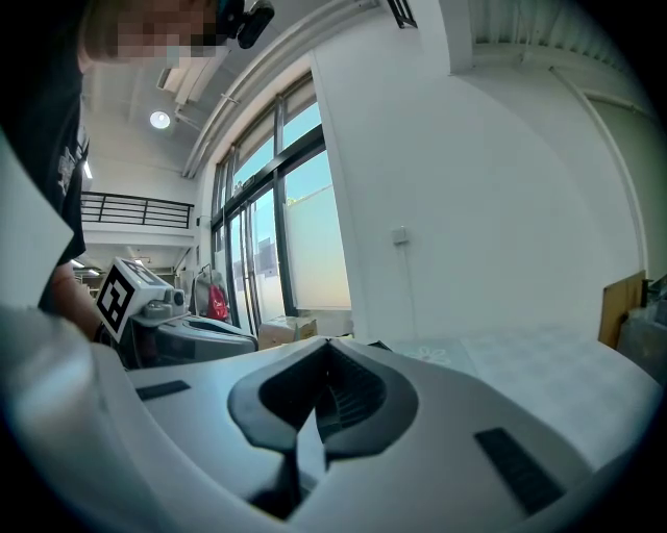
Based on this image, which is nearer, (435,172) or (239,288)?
(435,172)

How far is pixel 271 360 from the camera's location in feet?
0.229

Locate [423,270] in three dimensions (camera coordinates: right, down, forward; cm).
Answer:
(48.5, 2.8, 77.7)

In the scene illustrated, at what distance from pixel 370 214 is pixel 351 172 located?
348 mm

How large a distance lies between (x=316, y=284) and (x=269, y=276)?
735mm

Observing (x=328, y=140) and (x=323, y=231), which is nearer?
(x=328, y=140)

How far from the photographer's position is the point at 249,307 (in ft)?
6.999

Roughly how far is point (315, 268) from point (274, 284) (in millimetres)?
664

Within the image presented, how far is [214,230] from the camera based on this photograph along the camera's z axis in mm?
2975

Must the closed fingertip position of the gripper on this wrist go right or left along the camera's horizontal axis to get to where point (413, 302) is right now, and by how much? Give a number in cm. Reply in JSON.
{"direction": "right", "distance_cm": 45.0}

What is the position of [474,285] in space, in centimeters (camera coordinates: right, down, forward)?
(71.4, 10.5, 63.4)

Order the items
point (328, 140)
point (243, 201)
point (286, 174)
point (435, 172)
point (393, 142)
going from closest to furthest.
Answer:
1. point (435, 172)
2. point (393, 142)
3. point (328, 140)
4. point (286, 174)
5. point (243, 201)

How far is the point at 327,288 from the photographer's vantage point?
1503mm

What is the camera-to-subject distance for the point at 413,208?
795 millimetres

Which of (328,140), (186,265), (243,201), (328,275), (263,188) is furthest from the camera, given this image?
(186,265)

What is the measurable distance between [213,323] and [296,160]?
201.7 cm

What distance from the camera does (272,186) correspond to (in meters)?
1.897

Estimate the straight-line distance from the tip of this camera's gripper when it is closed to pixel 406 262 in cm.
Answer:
83.2

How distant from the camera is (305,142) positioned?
4.877 feet

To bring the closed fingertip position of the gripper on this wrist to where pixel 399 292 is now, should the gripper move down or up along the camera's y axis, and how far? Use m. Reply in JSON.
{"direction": "down", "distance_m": 0.101}

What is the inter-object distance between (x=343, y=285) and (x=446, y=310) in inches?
34.08

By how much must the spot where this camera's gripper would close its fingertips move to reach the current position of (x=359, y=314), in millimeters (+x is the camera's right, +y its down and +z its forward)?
(170, 261, 850)

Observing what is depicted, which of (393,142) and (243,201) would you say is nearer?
(393,142)

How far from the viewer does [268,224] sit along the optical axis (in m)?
1.950

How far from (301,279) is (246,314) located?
1.334 m

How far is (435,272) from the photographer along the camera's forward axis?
2.443 ft

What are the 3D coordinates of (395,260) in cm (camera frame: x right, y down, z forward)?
(35.4, -2.3, 85.9)
